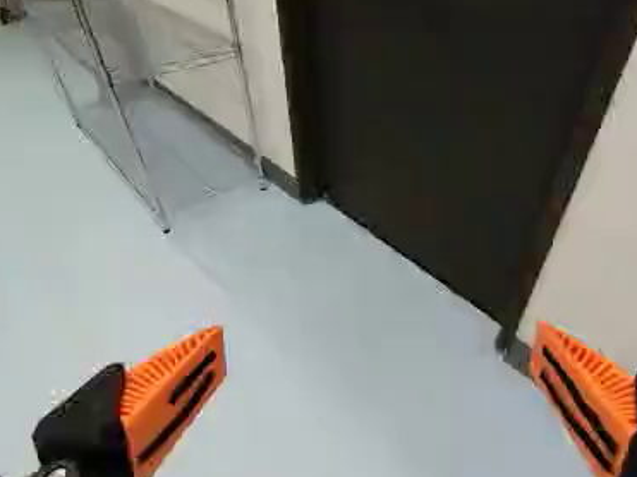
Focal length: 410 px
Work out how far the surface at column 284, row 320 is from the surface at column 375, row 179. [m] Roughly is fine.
0.5 metres

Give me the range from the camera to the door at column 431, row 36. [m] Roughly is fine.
0.9 metres

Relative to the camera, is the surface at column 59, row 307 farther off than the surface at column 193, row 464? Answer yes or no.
Yes

